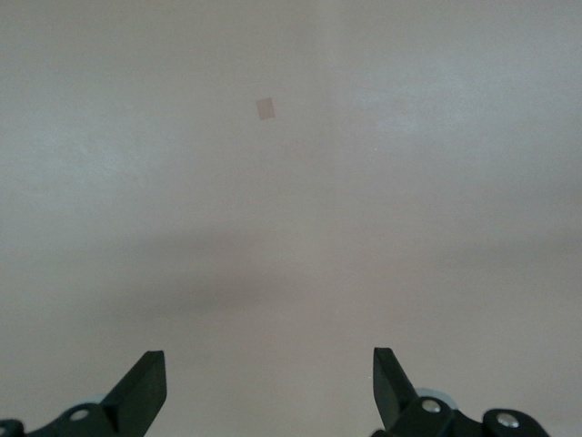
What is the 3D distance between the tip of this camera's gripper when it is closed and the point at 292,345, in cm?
45.2

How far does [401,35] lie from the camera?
50.4cm

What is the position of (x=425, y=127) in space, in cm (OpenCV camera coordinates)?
(19.6, -14.1, 52.4)

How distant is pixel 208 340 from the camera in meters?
0.596

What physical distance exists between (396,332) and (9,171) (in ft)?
2.220

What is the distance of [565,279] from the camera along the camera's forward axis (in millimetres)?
555

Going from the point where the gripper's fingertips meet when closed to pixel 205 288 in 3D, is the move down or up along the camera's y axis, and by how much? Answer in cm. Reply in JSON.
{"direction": "down", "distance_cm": 4.6}

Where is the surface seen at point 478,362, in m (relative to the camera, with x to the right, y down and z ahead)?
(0.309, 0.235, 0.585)

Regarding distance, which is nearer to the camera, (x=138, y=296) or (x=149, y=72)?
(x=149, y=72)

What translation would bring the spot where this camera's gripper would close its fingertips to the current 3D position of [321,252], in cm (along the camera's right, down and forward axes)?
(5.4, -1.4, 39.8)

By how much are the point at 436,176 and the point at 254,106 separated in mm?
295

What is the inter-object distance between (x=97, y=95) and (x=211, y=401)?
0.539 metres

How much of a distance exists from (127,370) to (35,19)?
1.876 feet

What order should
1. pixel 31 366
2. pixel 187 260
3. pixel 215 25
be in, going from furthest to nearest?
pixel 31 366 → pixel 187 260 → pixel 215 25

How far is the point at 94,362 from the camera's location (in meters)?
0.610

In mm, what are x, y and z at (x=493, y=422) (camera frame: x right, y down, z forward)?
(54, 54, 95)

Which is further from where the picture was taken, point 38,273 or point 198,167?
point 38,273

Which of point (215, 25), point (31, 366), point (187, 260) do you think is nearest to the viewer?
point (215, 25)

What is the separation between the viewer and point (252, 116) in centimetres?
53.0

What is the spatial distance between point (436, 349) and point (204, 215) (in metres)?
0.440

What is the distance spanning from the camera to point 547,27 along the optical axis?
1.626 ft

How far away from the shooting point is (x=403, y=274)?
56.4 cm

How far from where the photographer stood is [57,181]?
55.9 cm

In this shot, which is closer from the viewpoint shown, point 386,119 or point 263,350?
point 386,119

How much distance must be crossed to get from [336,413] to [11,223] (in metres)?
0.633

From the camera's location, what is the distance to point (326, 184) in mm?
544

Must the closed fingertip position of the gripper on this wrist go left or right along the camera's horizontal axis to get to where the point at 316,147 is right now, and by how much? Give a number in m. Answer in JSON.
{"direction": "right", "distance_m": 0.045}
